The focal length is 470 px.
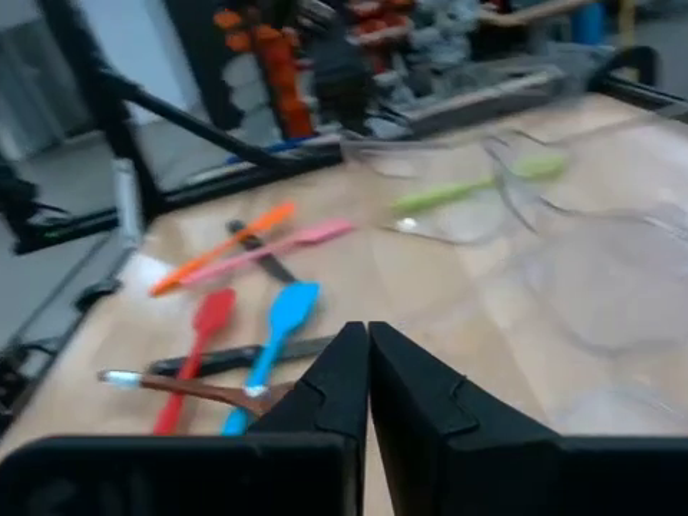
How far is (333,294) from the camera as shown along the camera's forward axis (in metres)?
0.44

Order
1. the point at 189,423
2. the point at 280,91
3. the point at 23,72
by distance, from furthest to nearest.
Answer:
the point at 23,72 → the point at 280,91 → the point at 189,423

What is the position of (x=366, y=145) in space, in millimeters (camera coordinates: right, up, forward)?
(34, 180, 744)

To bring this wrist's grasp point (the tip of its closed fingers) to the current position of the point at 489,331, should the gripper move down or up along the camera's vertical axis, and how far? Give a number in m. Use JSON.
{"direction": "down", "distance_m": 0.035}

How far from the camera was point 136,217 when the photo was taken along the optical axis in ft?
2.31

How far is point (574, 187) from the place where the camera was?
49.1cm

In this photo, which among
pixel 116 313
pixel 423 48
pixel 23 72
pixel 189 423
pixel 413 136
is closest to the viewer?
pixel 189 423

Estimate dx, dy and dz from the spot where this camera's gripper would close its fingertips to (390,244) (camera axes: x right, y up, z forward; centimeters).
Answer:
(4.4, 3.3, 38.0)

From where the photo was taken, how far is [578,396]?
27.8cm

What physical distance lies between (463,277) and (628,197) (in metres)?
0.18

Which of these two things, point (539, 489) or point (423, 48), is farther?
point (423, 48)

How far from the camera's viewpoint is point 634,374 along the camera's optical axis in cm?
28.2

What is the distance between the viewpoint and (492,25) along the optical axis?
2137mm

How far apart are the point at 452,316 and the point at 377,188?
294mm

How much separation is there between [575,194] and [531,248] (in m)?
0.11

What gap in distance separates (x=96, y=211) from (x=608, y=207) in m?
0.78

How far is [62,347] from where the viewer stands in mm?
483

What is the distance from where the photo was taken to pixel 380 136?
752 millimetres

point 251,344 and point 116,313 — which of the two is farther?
point 116,313

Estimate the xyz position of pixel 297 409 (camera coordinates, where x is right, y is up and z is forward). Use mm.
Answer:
(-7, -21, 64)

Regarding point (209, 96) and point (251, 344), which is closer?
point (251, 344)

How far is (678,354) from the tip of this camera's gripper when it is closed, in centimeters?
26.7

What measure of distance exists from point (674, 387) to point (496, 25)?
2.22 metres

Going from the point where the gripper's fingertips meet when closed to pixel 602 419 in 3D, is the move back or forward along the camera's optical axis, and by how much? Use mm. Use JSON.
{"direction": "forward", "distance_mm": 153}

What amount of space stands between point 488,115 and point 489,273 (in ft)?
1.39

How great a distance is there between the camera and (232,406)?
0.34 metres

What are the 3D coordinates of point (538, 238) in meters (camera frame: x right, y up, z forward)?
(0.176, 0.018, 0.429)
